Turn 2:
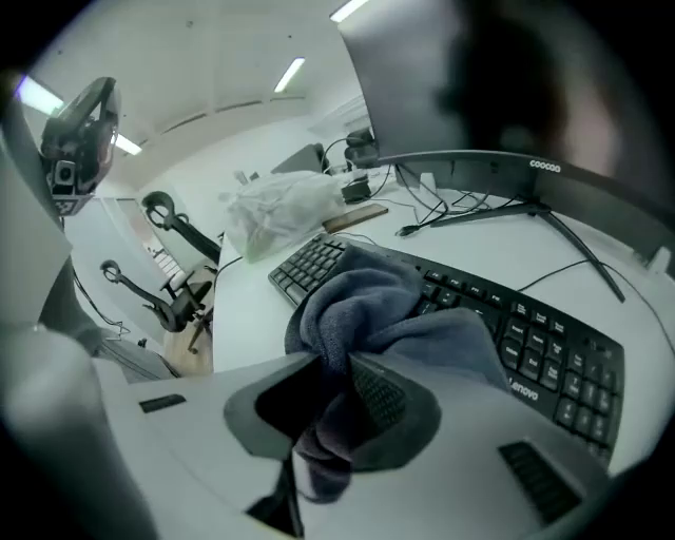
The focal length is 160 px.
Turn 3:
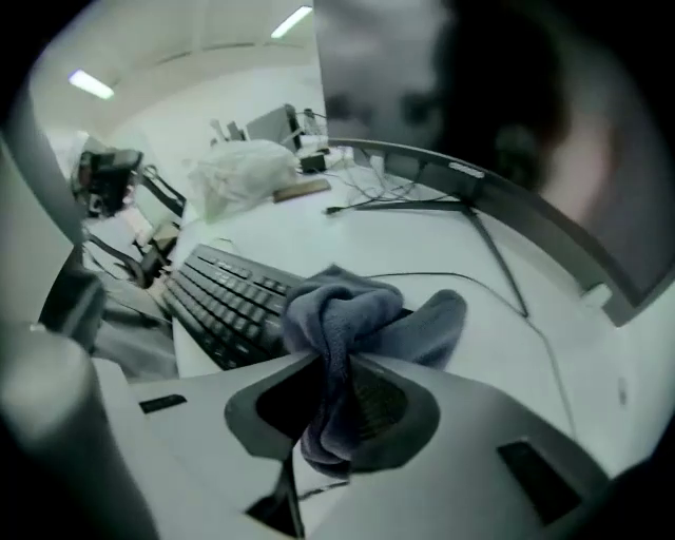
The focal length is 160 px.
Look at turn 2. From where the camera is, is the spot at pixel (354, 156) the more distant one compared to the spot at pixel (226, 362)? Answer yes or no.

yes

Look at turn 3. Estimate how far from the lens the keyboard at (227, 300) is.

181 mm

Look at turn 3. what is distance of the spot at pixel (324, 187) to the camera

372 mm

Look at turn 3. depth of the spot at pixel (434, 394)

49 mm

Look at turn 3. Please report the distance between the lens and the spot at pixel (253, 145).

318 mm

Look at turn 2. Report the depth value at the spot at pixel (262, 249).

348 mm

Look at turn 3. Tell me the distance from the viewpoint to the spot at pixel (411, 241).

232 mm

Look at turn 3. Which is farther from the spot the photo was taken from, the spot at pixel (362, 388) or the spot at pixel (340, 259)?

the spot at pixel (340, 259)

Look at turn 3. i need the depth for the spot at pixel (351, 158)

463 mm

